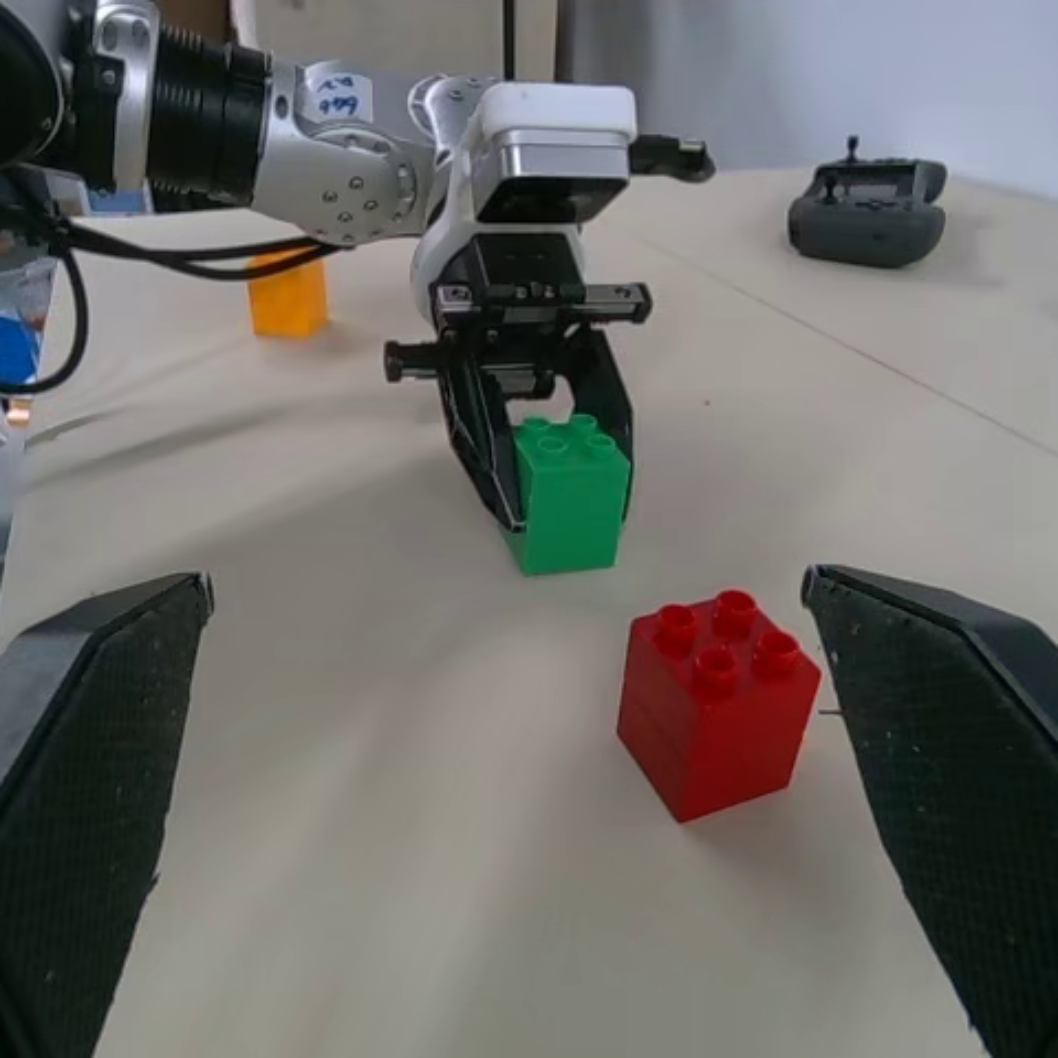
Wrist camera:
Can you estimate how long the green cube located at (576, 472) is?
0.048 m
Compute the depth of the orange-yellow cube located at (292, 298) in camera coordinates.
0.440 m
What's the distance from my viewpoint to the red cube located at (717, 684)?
0.179 m
